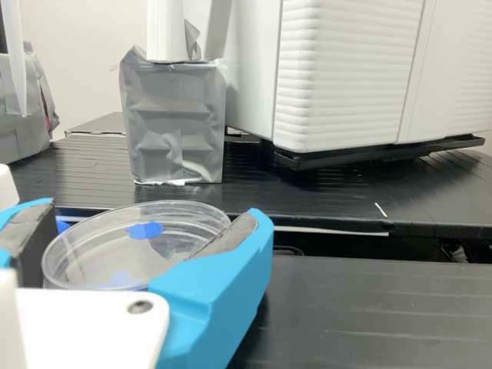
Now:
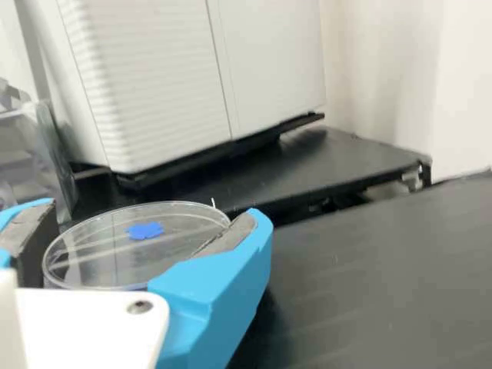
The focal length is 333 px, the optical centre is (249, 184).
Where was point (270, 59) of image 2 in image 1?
[462, 66]
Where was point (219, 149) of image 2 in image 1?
[378, 151]
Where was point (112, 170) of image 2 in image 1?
[274, 144]
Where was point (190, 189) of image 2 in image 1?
[340, 185]
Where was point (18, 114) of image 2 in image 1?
[212, 66]
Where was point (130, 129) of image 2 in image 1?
[313, 108]
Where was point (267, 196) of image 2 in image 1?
[445, 220]
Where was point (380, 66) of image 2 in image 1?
out of view
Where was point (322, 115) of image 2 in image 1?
[482, 141]
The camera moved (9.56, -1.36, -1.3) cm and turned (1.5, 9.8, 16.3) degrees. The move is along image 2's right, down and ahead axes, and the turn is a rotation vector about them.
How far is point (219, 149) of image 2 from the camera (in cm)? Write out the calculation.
Same point in image 1: (378, 151)
Lens distortion: small
Corrected for the turn = (378, 151) rotated by (-1.5, -9.8, -16.3) degrees = (304, 136)
Parallax in x = 304 - 219 = 85 px
Pixels from centre = 304 - 249 = 55 px
Depth = (focal length · move right - pixels from centre · move ahead) / parallax = (333 · 9.56 - 55 · (-1.3)) / 85 = (3183.48 - (-71.5)) / 85 = 3254.98 / 85 = 38.3 cm
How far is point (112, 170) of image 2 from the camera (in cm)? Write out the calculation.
Same point in image 1: (274, 144)
Lens distortion: small
Corrected for the turn = (274, 144) rotated by (-1.5, -9.8, -16.3) degrees = (207, 155)
Parallax in x = 207 - 112 = 95 px
Pixels from centre = 207 - 249 = -42 px
Depth = (focal length · move right - pixels from centre · move ahead) / parallax = (333 · 9.56 - (-42) · (-1.3)) / 95 = (3183.48 - 54.6) / 95 = 3128.88 / 95 = 32.9 cm
